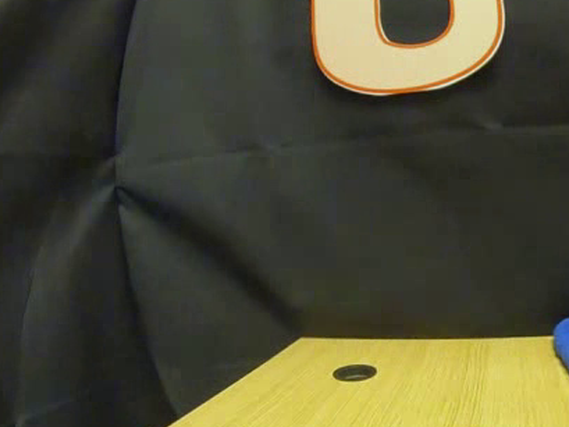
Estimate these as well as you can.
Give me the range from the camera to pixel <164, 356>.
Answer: 71.7 centimetres
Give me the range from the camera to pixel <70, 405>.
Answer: 53.4 centimetres
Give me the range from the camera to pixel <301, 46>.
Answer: 65.5 centimetres
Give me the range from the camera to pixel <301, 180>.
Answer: 67.4 centimetres
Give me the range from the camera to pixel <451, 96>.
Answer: 55.3 centimetres
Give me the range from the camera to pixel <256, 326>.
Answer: 72.0 centimetres
